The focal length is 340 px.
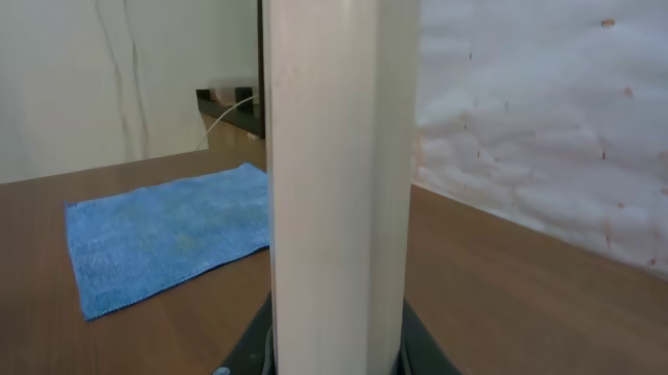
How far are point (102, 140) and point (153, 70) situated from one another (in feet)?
1.158

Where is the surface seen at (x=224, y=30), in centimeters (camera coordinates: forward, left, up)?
(153.6, 48.5, 71.5)

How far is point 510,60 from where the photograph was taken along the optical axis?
16.96 inches

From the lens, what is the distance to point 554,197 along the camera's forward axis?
41.9cm

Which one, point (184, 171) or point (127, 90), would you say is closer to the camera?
point (184, 171)

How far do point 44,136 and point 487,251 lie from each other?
1532 mm

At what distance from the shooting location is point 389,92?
52mm

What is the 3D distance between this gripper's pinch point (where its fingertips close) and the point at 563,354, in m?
0.265

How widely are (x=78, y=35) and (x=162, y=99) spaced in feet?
1.135

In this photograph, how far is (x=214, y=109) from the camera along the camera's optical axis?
1.439m

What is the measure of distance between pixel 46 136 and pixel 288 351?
160.9cm

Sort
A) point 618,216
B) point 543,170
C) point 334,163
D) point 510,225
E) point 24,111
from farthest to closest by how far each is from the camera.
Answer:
point 24,111, point 510,225, point 543,170, point 618,216, point 334,163

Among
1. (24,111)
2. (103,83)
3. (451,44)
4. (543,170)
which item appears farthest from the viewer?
(103,83)

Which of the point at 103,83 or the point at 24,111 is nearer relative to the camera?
the point at 24,111

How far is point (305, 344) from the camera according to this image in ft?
0.187

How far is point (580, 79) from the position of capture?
375 mm

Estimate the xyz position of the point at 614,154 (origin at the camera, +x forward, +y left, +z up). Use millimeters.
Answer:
(363, -302, 37)

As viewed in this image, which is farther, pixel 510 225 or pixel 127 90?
pixel 127 90

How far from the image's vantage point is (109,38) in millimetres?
1297

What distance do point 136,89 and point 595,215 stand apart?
156.1cm

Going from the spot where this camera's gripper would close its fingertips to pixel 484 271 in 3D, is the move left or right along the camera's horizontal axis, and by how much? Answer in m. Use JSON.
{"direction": "right", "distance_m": 0.162}

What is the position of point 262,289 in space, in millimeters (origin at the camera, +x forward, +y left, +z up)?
(341, 70, -100)

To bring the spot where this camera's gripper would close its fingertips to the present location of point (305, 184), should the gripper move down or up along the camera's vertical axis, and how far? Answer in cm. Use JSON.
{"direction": "up", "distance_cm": 3.1}

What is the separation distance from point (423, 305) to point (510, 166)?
249 mm

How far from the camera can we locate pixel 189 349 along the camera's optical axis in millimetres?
272

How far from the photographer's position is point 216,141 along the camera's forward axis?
1517 mm

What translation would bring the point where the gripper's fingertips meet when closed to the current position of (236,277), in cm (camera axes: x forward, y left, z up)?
(25.7, 10.1, -6.2)
